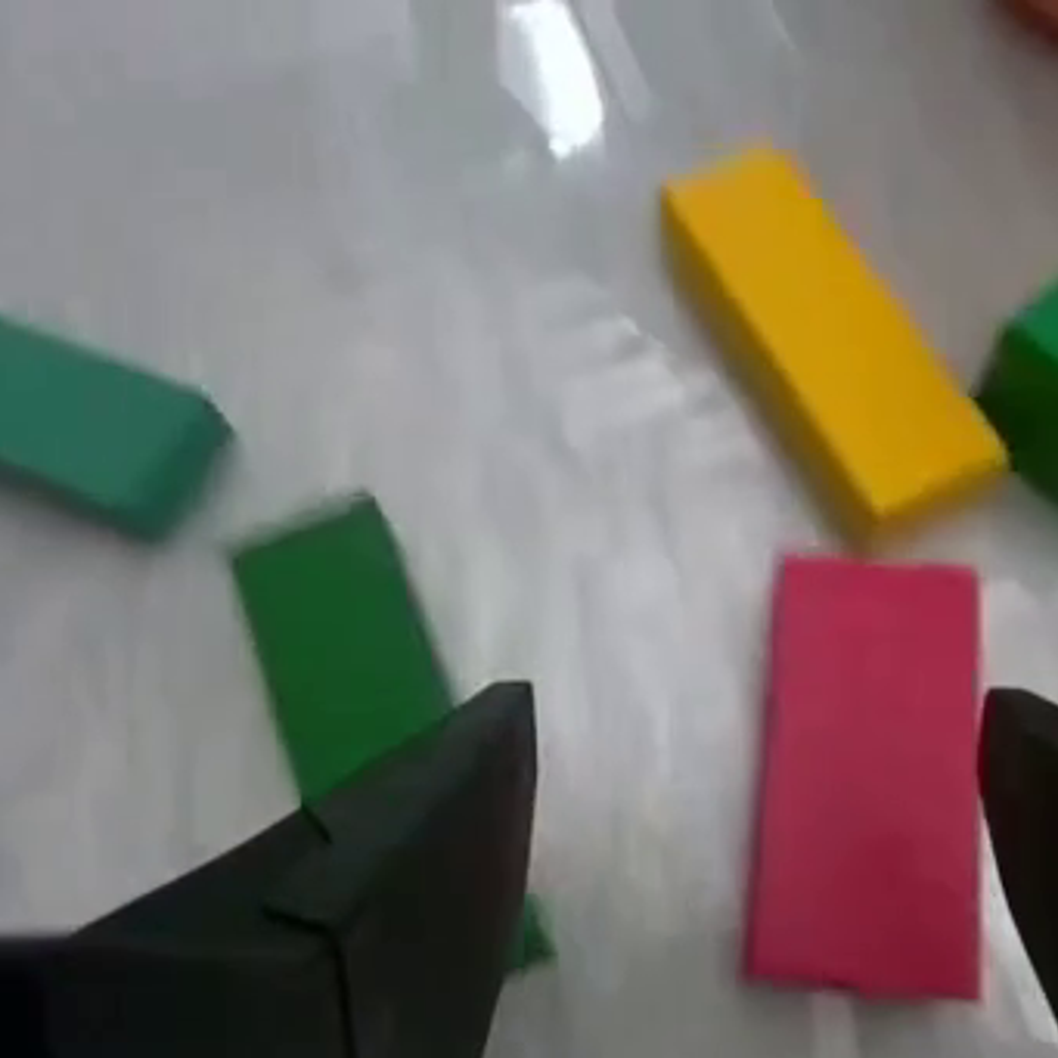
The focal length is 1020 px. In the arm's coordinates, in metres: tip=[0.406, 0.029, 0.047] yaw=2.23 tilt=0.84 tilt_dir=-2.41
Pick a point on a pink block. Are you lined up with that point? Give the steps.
Pink block: pixel (867, 771)
Going straight down, the gripper lands at: (763, 804)
Offset right in the picture ≈ 0.015 m
Offset up in the picture ≈ 0.005 m
Picture right, in the arm's axes = (cos(yaw), sin(yaw)) = (cos(2.23), sin(2.23)) = (-0.612, 0.790)
Picture up, in the arm's axes = (-sin(yaw), cos(yaw)) = (-0.790, -0.612)
Move = offset right × picture right + offset up × picture up = 0.015 × (-0.612, 0.790) + 0.005 × (-0.790, -0.612) = (-0.013, 0.009) m
Target = tip + move = (0.406, 0.029) + (-0.013, 0.009) = (0.393, 0.038) m
Distance to move = √((-0.013)² + 0.009²) = 0.016 m
Lined up (within 0.02 m)? 0.016 < 0.02, so yes
